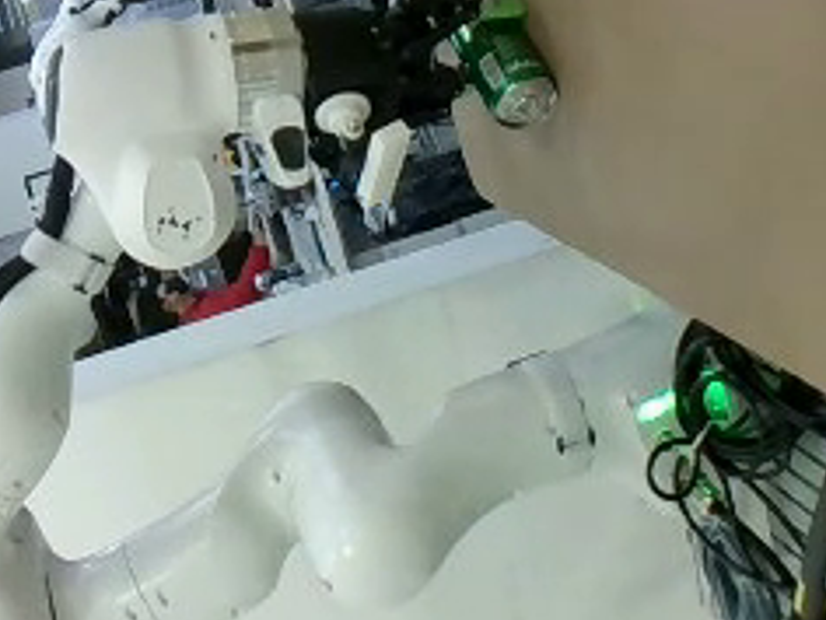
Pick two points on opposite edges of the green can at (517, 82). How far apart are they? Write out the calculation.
Actual size ≈ 9.0 cm
Edges: (482, 12), (537, 122)
Apparent size = √((537 - 482)² + (122 - 12)²) = 123 px
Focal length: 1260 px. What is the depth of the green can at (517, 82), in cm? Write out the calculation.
Depth = focal length × actual size / apparent size = 1260 × 9.0 / 123 = 92.2 cm
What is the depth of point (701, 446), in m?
1.00
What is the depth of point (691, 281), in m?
0.78
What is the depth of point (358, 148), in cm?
93.6
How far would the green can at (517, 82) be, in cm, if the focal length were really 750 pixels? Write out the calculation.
Depth = focal length × actual size / apparent size = 750 × 9.0 / 123 = 54.9 cm
